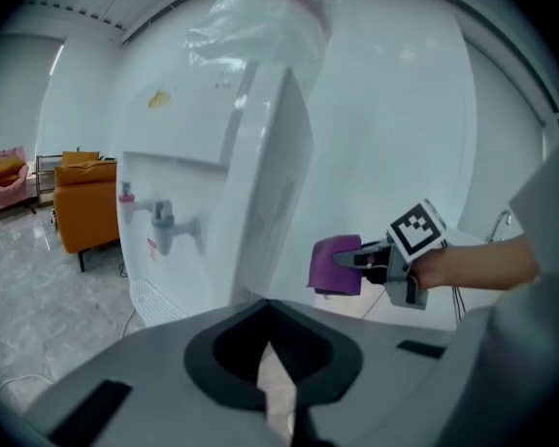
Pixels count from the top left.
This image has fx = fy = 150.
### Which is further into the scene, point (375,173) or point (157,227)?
Point (375,173)

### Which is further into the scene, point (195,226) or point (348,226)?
Point (348,226)

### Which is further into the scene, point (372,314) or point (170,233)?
Point (372,314)

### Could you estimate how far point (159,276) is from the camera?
24.3 centimeters

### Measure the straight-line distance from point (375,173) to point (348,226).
24.8 centimeters

